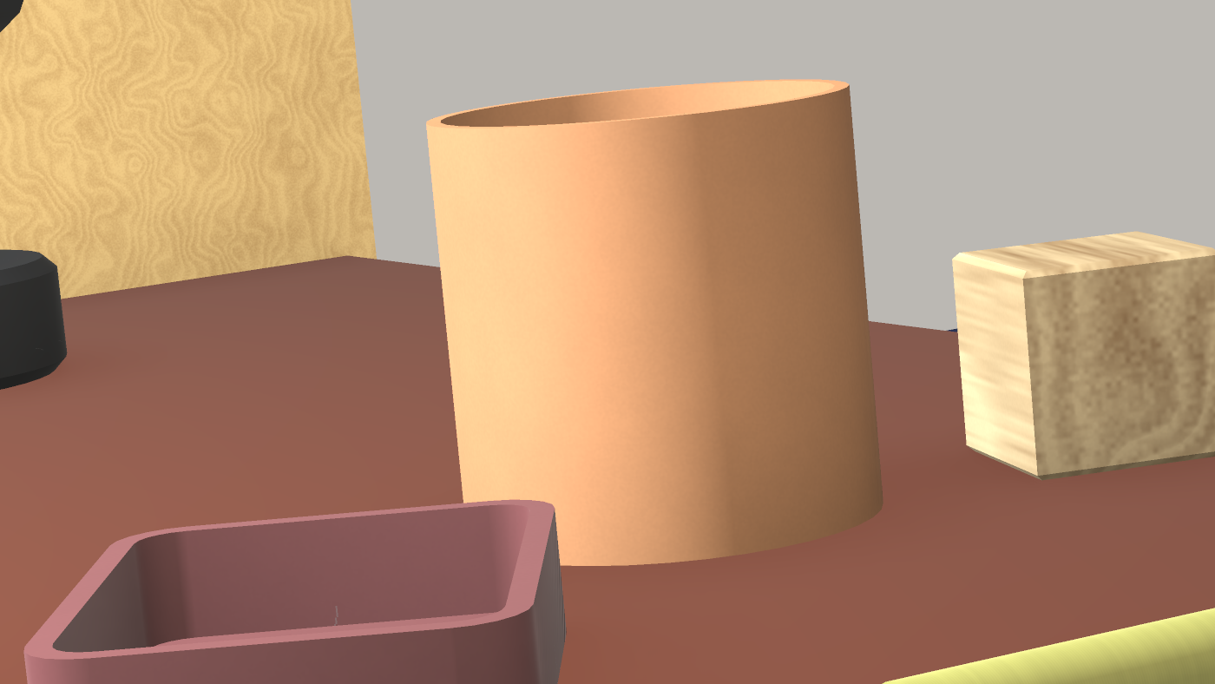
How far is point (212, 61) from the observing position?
4.146 feet

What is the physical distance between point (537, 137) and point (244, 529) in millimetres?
100

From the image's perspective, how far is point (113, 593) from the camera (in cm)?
60.9

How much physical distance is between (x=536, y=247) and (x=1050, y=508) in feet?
0.39

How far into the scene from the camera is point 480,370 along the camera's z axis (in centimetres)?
70.1

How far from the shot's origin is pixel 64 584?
2.364 ft

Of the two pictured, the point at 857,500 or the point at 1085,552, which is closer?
the point at 1085,552

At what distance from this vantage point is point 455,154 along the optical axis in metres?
0.70

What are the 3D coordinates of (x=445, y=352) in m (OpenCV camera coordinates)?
(-0.048, 0.003, 1.013)

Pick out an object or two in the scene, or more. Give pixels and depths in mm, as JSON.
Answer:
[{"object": "block", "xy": [1087, 352], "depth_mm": 733}, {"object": "mug", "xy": [661, 316], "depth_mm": 679}]

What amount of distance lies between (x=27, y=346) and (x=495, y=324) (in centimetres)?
36.3

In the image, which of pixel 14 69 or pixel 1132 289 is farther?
pixel 14 69

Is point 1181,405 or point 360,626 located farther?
point 1181,405

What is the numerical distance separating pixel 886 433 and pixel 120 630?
251mm

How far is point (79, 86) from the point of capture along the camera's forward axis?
4.064 feet

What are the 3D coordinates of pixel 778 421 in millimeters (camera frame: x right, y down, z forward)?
(34, 16, 688)

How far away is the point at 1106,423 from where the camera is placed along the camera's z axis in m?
0.74

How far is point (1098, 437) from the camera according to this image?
736 millimetres
